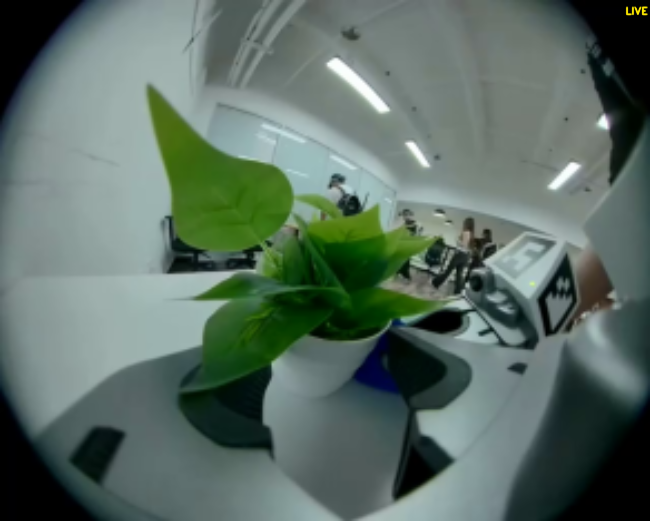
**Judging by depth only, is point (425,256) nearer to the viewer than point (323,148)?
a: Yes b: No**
b

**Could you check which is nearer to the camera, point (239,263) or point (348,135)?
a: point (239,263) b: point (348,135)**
a

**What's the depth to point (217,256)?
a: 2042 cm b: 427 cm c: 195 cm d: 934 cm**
c

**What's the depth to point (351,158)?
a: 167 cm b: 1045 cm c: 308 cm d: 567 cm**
c

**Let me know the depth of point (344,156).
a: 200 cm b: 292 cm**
b

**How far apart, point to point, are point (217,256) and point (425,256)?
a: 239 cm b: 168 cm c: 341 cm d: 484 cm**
d

